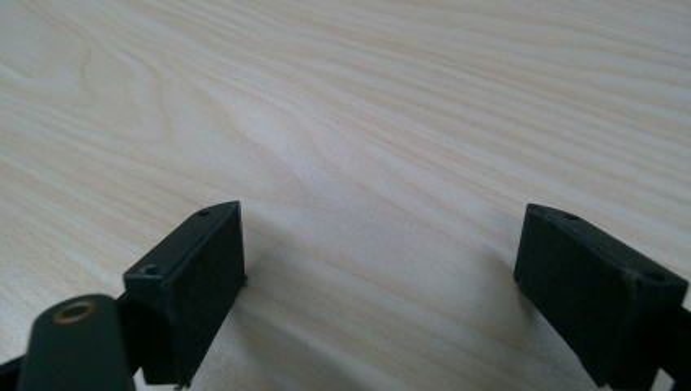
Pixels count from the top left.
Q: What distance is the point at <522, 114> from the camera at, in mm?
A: 132 millimeters
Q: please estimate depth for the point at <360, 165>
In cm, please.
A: 12.1 centimeters
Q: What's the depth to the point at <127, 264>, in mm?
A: 104 millimeters
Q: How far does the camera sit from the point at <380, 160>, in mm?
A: 122 millimeters
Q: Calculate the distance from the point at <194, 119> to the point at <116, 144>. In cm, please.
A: 2.8 centimeters
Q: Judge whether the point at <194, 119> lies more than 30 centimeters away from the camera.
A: No
